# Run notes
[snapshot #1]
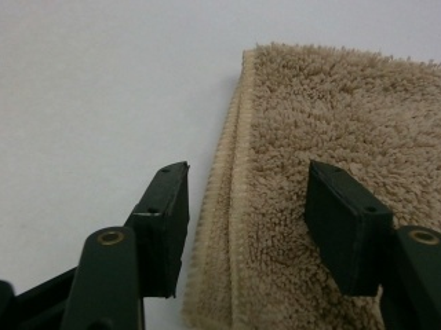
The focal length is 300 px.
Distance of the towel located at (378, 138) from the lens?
About 10.3 cm.
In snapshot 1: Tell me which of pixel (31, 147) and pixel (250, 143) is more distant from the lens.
Pixel (31, 147).
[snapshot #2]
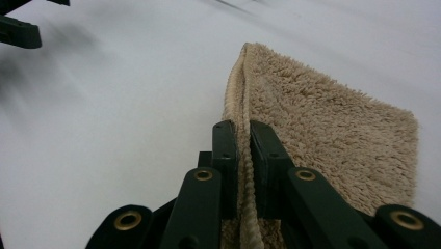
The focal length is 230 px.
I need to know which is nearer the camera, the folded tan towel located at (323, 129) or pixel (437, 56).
The folded tan towel located at (323, 129).
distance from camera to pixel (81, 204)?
About 17.5 cm.
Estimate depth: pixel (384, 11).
About 21.7 cm.
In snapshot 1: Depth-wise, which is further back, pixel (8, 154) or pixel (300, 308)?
Pixel (8, 154).
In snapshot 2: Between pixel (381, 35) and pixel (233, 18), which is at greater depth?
Pixel (233, 18).
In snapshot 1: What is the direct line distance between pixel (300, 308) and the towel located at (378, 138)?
About 6.3 cm.
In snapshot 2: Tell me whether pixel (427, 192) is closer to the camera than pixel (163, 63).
Yes.
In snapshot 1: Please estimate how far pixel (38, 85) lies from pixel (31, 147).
About 3.6 cm.
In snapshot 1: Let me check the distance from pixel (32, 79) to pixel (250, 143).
About 12.1 cm.
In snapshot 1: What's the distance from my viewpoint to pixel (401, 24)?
About 17.0 cm.
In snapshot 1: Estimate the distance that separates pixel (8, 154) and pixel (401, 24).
About 21.5 cm.
